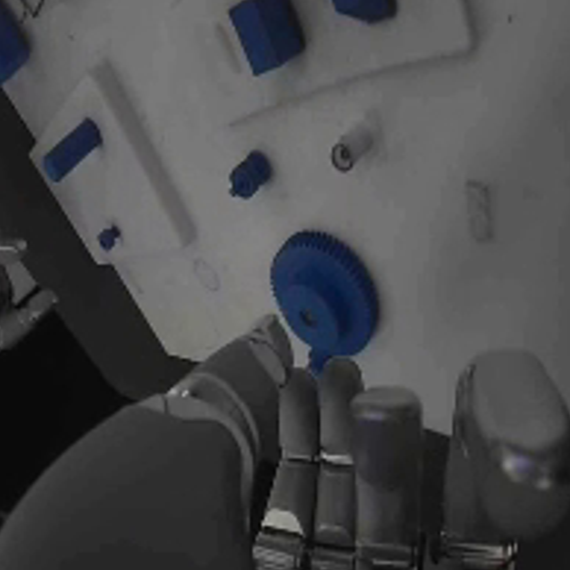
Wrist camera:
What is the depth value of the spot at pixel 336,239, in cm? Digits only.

20.6

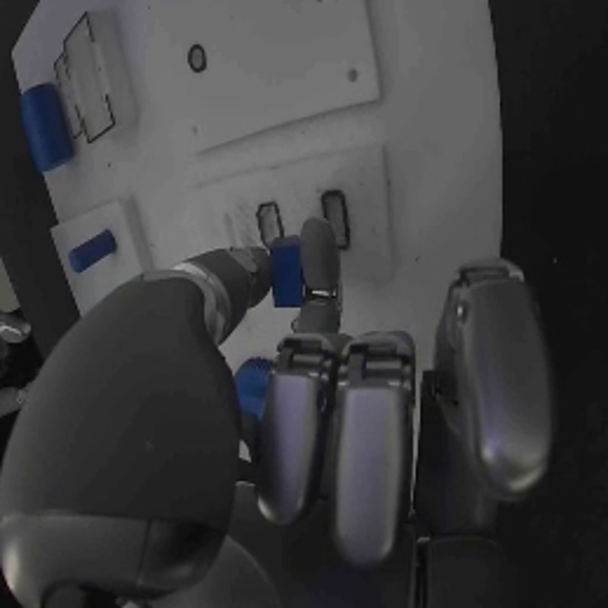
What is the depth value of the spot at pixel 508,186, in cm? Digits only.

12.8

